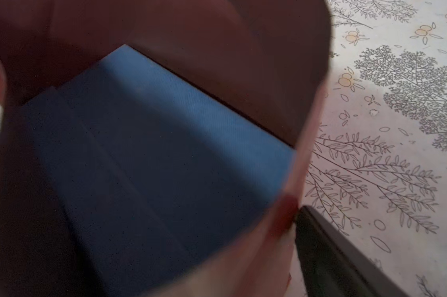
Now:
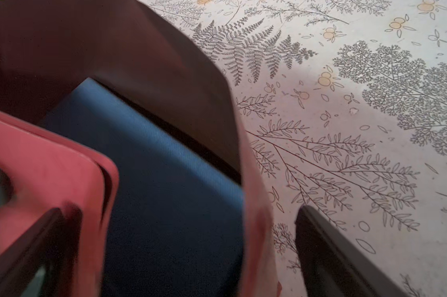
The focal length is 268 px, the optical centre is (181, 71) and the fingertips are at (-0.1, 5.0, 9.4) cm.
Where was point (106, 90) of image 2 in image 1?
[144, 56]
